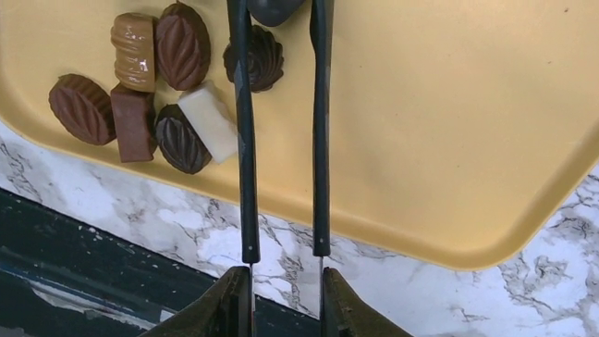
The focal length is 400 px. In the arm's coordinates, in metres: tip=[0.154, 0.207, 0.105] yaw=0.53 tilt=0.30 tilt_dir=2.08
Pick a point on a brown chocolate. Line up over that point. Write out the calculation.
Brown chocolate: pixel (133, 25)
Spot straight below the gripper: (290, 169)
Offset right in the picture: about -0.064 m
Offset up in the picture: about 0.077 m
Picture right, in the arm's axes = (cos(yaw), sin(yaw)) = (cos(0.53), sin(0.53)) = (0.863, 0.506)
Picture up, in the arm's axes = (-sin(yaw), cos(yaw)) = (-0.506, 0.863)
Move = offset right * picture right + offset up * picture up = -0.064 * (0.863, 0.506) + 0.077 * (-0.506, 0.863) = (-0.094, 0.034) m
Goal = tip + move = (0.154, 0.207) + (-0.094, 0.034) = (0.060, 0.241) m
Distance to move = sqrt((-0.094)^2 + 0.034^2) = 0.100 m
Lined up before moving (within 0.02 m)? 0.100 >= 0.02, so no
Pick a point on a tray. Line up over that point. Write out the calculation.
Tray: pixel (490, 90)
Spot straight below the gripper: (290, 169)
Offset right in the picture: about 0.101 m
Offset up in the picture: about 0.043 m
Picture right, in the arm's axes = (cos(yaw), sin(yaw)) = (cos(0.53), sin(0.53)) = (0.863, 0.506)
Picture up, in the arm's axes = (-sin(yaw), cos(yaw)) = (-0.506, 0.863)
Move = offset right * picture right + offset up * picture up = 0.101 * (0.863, 0.506) + 0.043 * (-0.506, 0.863) = (0.065, 0.088) m
Goal = tip + move = (0.154, 0.207) + (0.065, 0.088) = (0.219, 0.295) m
Distance to move = sqrt(0.065^2 + 0.088^2) = 0.109 m
Lined up before moving (within 0.02 m)? 0.109 >= 0.02, so no
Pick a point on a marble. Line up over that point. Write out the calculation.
Marble: pixel (593, 286)
Spot straight below the gripper: (290, 169)
Offset right in the picture: about 0.215 m
Offset up in the picture: about -0.098 m
Picture right, in the arm's axes = (cos(yaw), sin(yaw)) = (cos(0.53), sin(0.53)) = (0.863, 0.506)
Picture up, in the arm's axes = (-sin(yaw), cos(yaw)) = (-0.506, 0.863)
Move = offset right * picture right + offset up * picture up = 0.215 * (0.863, 0.506) + (-0.098) * (-0.506, 0.863) = (0.235, 0.024) m
Goal = tip + move = (0.154, 0.207) + (0.235, 0.024) = (0.389, 0.231) m
Distance to move = sqrt(0.235^2 + 0.024^2) = 0.236 m
Lined up before moving (within 0.02 m)? 0.236 >= 0.02, so no
